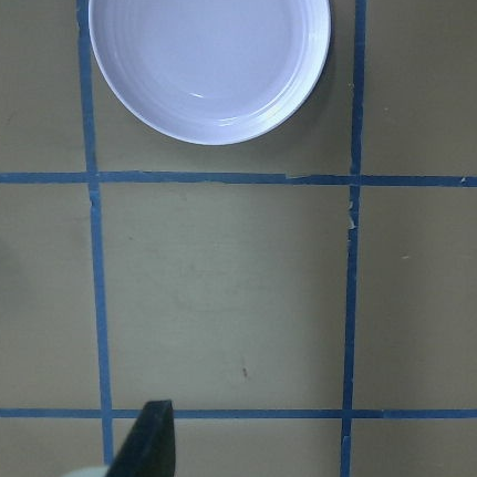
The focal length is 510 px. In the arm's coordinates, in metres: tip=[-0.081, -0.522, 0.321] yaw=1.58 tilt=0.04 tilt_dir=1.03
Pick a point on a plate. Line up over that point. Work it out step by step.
Plate: pixel (211, 45)
Spot straight below the gripper: (289, 238)
Gap right in the picture ≈ -0.066 m
Gap up in the picture ≈ 0.177 m
Picture right, in the arm's axes = (cos(yaw), sin(yaw)) = (cos(1.58), sin(1.58)) = (-0.009, 1.000)
Picture up, in the arm's axes = (-sin(yaw), cos(yaw)) = (-1.000, -0.009)
Move = gap right · picture right + gap up · picture up = -0.066 · (-0.009, 1.000) + 0.177 · (-1.000, -0.009) = (-0.176, -0.068) m
Goal = tip + move = (-0.081, -0.522) + (-0.176, -0.068) = (-0.257, -0.590) m
Length of the move = √((-0.176)² + (-0.068)²) = 0.189 m
Lined up before moving (within 0.02 m)? 0.189 ≥ 0.02, so no
